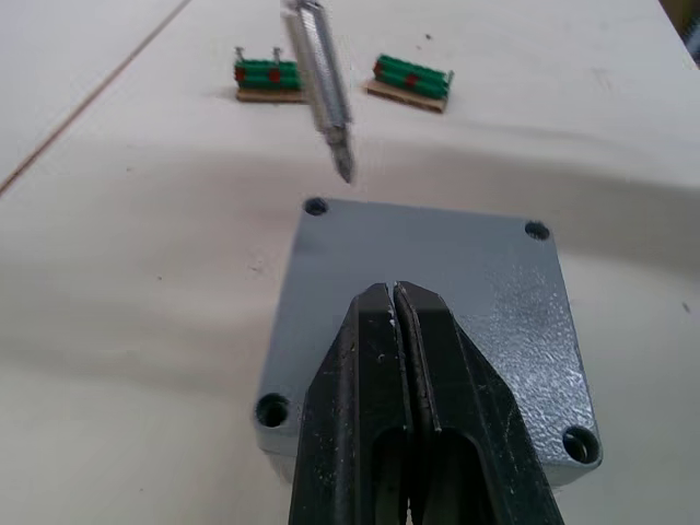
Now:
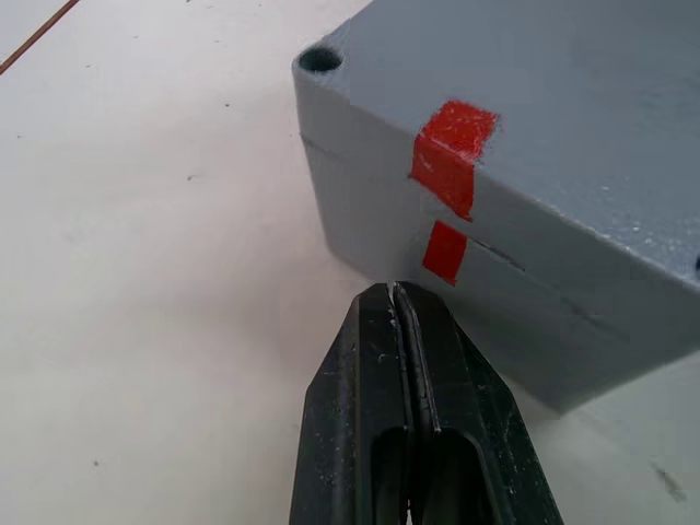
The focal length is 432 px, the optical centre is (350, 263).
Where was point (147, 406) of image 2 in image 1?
out of view
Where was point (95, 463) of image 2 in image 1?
out of view
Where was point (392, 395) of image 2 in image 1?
on the gripper
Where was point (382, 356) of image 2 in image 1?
on the gripper
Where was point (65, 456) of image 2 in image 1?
out of view
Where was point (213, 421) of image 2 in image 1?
out of view
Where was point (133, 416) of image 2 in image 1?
out of view
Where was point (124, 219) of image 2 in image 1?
[82, 395]
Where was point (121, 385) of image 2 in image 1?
out of view
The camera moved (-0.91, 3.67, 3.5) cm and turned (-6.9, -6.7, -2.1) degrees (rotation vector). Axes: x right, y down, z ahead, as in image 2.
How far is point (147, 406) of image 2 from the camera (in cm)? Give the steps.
Same point in image 1: out of view, so can't triangulate
Depth by eye ≈ 9.8 cm
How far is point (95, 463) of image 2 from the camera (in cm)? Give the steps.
Same point in image 1: out of view, so can't triangulate
Depth by eye ≈ 9.2 cm
